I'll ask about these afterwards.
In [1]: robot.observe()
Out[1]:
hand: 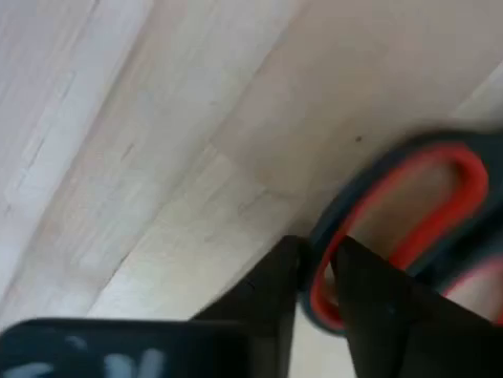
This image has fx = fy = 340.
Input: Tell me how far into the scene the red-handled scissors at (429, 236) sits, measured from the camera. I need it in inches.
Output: roughly 3.4 inches
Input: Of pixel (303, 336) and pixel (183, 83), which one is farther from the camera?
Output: pixel (303, 336)
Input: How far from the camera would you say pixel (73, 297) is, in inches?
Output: roughly 4.9 inches
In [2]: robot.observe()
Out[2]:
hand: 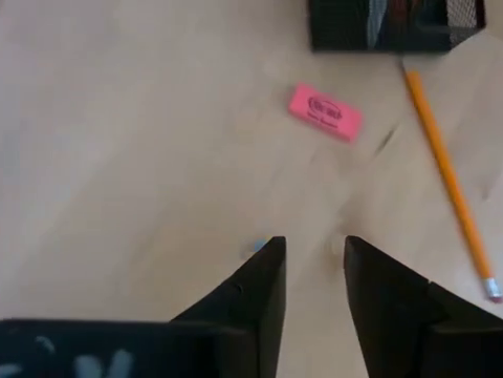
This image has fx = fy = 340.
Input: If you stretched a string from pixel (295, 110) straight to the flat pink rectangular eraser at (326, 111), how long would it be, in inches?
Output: roughly 0.9 inches
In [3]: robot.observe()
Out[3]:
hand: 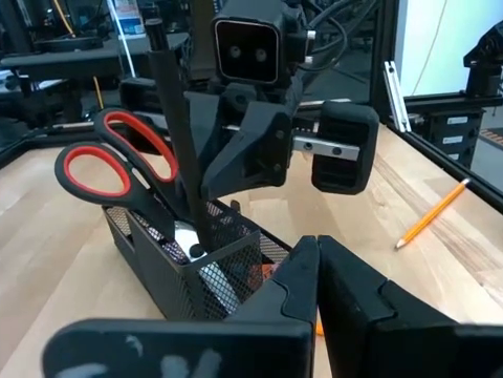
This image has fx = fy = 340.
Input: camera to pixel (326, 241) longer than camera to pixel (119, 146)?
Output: no
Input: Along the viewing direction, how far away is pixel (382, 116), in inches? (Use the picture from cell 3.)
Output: roughly 27.8 inches
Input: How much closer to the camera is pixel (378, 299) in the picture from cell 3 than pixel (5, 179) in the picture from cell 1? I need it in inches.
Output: 1.9 inches
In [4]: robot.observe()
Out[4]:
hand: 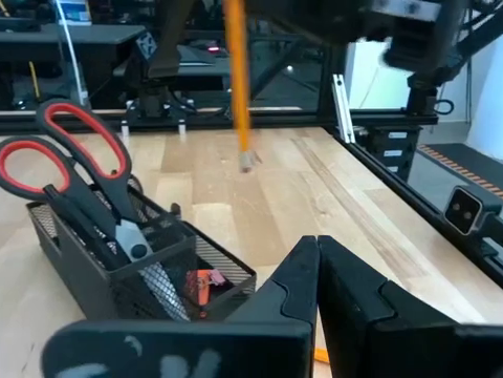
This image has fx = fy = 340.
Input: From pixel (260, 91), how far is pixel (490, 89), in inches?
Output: roughly 132.8 inches
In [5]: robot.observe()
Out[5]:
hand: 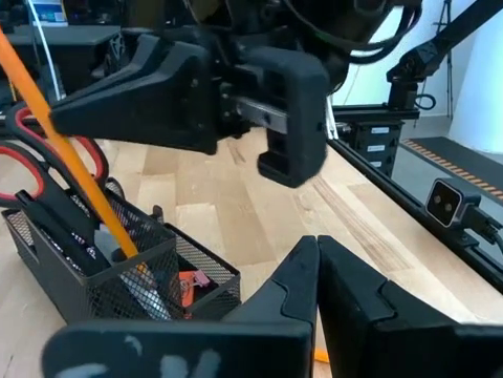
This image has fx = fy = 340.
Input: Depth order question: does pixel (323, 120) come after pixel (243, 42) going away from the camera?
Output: no
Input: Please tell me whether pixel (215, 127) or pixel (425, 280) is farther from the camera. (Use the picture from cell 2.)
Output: pixel (215, 127)
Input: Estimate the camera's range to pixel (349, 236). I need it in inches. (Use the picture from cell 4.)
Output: roughly 14.9 inches
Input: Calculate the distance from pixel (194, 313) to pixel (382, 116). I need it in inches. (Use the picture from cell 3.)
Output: roughly 25.0 inches
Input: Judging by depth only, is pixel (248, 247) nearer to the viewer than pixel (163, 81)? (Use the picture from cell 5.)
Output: no
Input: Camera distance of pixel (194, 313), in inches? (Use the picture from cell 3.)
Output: roughly 8.0 inches
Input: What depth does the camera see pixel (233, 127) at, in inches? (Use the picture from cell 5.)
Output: roughly 7.9 inches
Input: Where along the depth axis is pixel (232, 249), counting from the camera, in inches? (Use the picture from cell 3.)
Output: roughly 7.9 inches
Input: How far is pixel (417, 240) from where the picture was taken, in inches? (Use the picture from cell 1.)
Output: roughly 3.5 inches
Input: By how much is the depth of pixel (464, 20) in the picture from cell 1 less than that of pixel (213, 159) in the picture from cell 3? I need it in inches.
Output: 5.3 inches
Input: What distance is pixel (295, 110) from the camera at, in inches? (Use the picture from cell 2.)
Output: roughly 8.8 inches
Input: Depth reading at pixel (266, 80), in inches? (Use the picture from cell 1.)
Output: roughly 3.5 inches
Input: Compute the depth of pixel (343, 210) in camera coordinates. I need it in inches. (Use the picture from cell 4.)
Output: roughly 17.0 inches
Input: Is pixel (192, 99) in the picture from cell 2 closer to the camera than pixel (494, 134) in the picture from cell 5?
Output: yes
